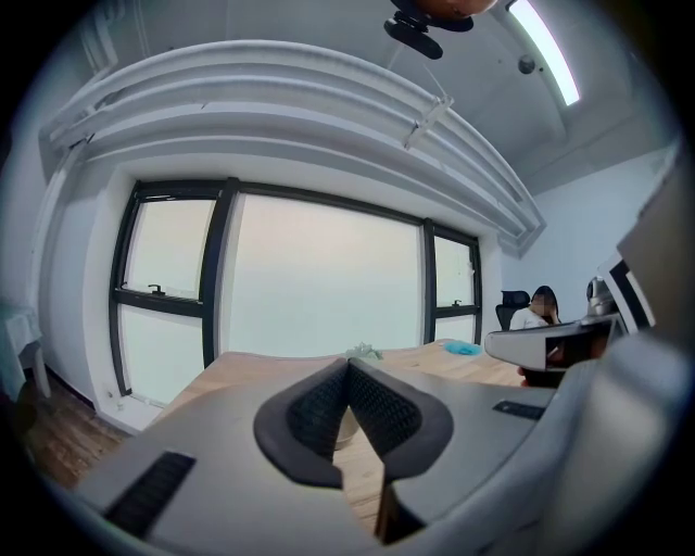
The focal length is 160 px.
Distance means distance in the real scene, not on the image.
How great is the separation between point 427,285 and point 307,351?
111.3 cm

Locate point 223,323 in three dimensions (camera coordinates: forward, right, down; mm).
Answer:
(877, -776, 315)

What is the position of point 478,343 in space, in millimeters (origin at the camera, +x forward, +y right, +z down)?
(1520, 1556, 822)

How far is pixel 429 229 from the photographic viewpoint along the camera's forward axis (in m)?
1.412

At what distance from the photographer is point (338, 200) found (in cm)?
116.8

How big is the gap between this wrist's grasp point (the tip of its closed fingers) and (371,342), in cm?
118.4

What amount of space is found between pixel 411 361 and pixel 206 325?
110.6 centimetres

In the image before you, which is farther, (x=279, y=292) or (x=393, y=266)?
(x=393, y=266)

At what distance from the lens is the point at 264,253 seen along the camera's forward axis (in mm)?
1013

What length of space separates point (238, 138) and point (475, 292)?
2573mm

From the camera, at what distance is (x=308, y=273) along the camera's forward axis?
1.092m

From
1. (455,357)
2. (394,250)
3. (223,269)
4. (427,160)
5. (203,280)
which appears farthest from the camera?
(394,250)

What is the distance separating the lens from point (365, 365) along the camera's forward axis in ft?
0.316

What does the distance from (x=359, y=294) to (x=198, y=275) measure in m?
1.108

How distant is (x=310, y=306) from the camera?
1066 millimetres

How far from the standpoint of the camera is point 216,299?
82.4 centimetres

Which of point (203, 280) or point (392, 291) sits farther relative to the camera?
point (392, 291)

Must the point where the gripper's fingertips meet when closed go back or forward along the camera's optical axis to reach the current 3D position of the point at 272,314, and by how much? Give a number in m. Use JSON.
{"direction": "forward", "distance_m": 0.872}

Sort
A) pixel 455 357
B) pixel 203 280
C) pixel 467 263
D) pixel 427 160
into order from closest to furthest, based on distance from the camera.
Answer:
pixel 455 357 → pixel 203 280 → pixel 427 160 → pixel 467 263

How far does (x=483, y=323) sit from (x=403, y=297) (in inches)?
46.71

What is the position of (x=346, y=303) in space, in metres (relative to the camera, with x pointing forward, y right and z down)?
(1.152, 0.012, 0.213)

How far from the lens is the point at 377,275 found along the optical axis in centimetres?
126.4

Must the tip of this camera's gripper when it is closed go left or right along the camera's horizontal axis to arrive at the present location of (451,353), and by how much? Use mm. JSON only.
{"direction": "right", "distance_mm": 538}

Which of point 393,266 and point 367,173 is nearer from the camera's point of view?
point 367,173

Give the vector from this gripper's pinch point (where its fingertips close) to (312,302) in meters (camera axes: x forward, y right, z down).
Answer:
(0.964, -0.230, 0.140)

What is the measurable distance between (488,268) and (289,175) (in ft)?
7.170

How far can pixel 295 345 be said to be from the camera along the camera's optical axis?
100.1 centimetres
